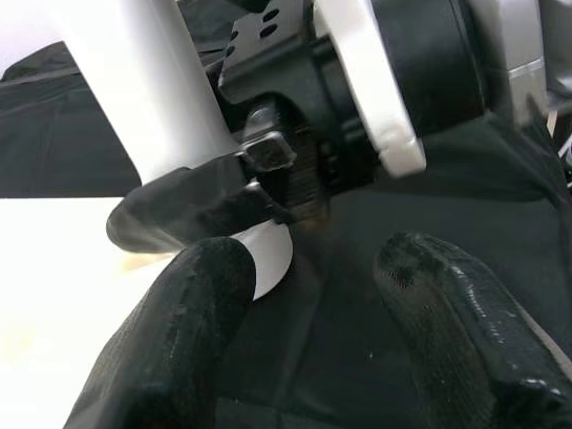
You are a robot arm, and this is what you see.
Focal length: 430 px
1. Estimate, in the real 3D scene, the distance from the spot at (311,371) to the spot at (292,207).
0.092 metres.
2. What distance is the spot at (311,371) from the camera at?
0.171 metres.
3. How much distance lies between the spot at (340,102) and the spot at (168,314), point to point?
0.067 metres.
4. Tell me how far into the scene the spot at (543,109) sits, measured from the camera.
0.098 metres.
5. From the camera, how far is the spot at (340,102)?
0.105 metres.
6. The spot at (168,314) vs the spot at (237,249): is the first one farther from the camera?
No.
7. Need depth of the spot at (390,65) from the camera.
0.098 metres.
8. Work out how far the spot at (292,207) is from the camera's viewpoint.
0.106 metres.
